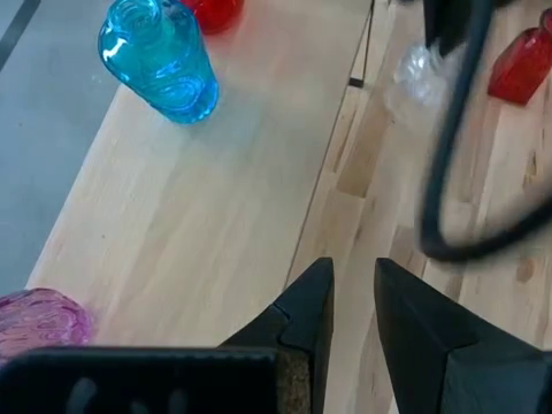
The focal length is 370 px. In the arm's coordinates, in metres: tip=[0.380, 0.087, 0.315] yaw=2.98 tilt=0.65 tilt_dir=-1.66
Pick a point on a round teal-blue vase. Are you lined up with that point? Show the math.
Round teal-blue vase: pixel (154, 58)
Where the gripper would land if it went straight down: (351, 312)
Error right in the image ≈ -0.122 m
Error up in the image ≈ 0.148 m
Image right, in the arm's axes = (cos(yaw), sin(yaw)) = (cos(2.98), sin(2.98)) = (-0.987, 0.161)
Image up, in the arm's axes = (-sin(yaw), cos(yaw)) = (-0.161, -0.987)
Move = error right × image right + error up × image up = -0.122 × (-0.987, 0.161) + 0.148 × (-0.161, -0.987) = (0.097, -0.166) m
Goal = tip + move = (0.380, 0.087) + (0.097, -0.166) = (0.477, -0.079) m
Length of the move = √(0.097² + (-0.166)²) = 0.192 m
Lined up (within 0.02 m)? 0.192 ≥ 0.02, so no
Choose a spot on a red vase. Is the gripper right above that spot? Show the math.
Red vase: pixel (522, 64)
Where the gripper would land if it went straight down: (351, 312)
Error right in the image ≈ 0.205 m
Error up in the image ≈ 0.273 m
Image right, in the arm's axes = (cos(yaw), sin(yaw)) = (cos(2.98), sin(2.98)) = (-0.987, 0.161)
Image up, in the arm's axes = (-sin(yaw), cos(yaw)) = (-0.161, -0.987)
Move = error right × image right + error up × image up = 0.205 × (-0.987, 0.161) + 0.273 × (-0.161, -0.987) = (-0.246, -0.236) m
Goal = tip + move = (0.380, 0.087) + (-0.246, -0.236) = (0.134, -0.149) m
Length of the move = √((-0.246)² + (-0.236)²) = 0.341 m
Lined up (within 0.02 m)? 0.341 ≥ 0.02, so no
